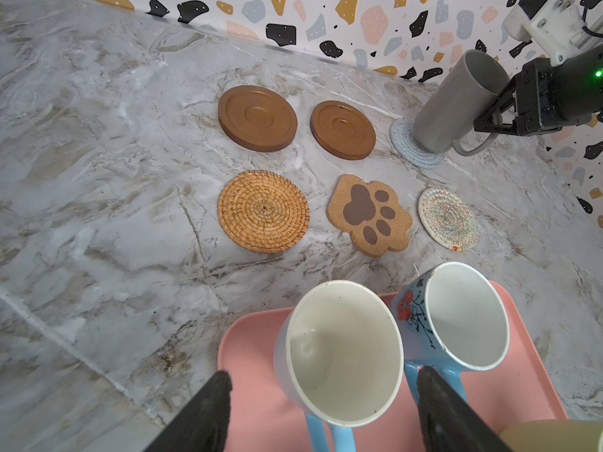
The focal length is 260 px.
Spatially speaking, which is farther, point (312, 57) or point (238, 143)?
point (312, 57)

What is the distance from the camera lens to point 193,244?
0.28m

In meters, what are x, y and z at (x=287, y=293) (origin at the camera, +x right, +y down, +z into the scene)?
(-0.014, 0.067, 0.284)

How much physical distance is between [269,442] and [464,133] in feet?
1.45

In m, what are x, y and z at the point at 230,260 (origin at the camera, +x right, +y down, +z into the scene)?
(-0.072, 0.035, 0.285)

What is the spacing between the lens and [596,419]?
30.3cm

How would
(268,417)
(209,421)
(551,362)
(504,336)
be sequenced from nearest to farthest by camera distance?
1. (209,421)
2. (504,336)
3. (268,417)
4. (551,362)

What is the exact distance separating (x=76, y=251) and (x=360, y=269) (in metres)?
0.28

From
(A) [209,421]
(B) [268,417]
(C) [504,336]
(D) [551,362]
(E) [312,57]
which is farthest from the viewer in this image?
(E) [312,57]

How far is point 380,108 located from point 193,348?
45.8 centimetres

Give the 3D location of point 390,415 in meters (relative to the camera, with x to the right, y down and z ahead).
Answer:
(0.088, 0.174, 0.250)

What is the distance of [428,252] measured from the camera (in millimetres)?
358

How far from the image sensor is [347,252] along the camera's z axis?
0.33 m

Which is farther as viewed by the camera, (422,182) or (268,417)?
(422,182)

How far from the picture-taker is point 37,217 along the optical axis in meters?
0.26

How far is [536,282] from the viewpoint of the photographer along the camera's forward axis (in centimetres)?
38.5

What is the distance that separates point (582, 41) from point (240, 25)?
1.580ft

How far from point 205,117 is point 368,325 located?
317 millimetres

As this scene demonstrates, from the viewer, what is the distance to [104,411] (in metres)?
0.21

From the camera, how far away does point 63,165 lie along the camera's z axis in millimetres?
290

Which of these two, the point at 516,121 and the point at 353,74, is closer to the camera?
the point at 516,121

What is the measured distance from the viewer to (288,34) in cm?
50.3

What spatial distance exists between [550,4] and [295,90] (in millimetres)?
323
